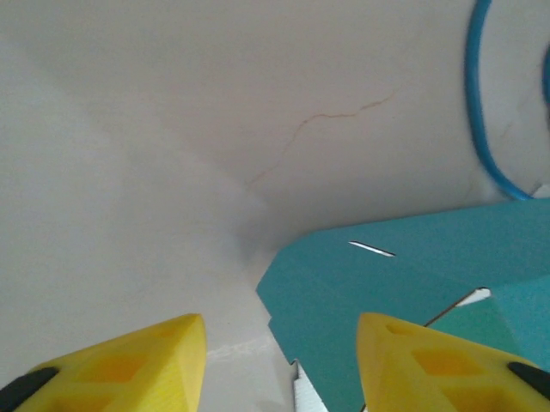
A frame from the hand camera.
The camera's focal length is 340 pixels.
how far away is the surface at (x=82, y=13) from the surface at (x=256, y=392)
259 millimetres
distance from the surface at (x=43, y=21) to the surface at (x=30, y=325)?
164 millimetres
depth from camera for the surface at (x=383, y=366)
73 millimetres
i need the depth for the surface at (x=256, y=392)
239 millimetres
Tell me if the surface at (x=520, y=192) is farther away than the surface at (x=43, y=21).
Yes
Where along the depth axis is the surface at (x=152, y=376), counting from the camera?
61 millimetres
